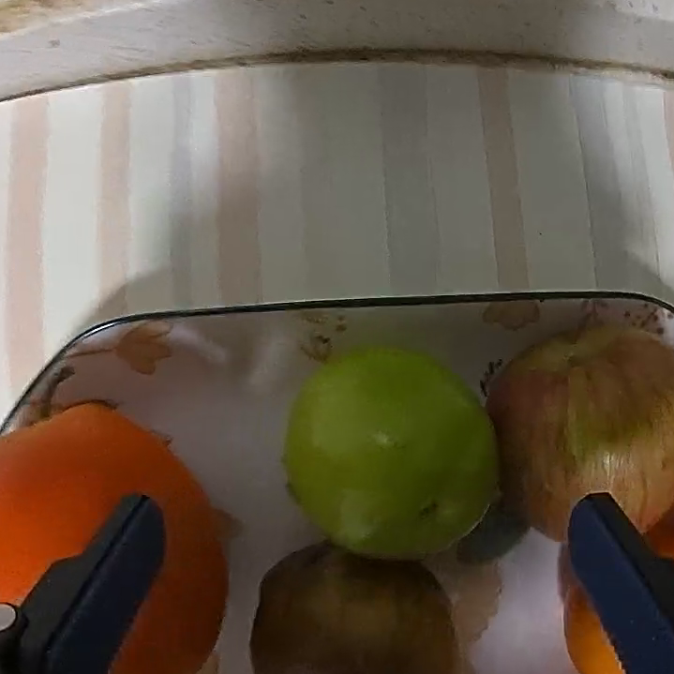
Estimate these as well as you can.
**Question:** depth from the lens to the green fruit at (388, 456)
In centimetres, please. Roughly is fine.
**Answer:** 13 cm

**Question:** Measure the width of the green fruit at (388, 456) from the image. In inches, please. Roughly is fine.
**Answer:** 2 in

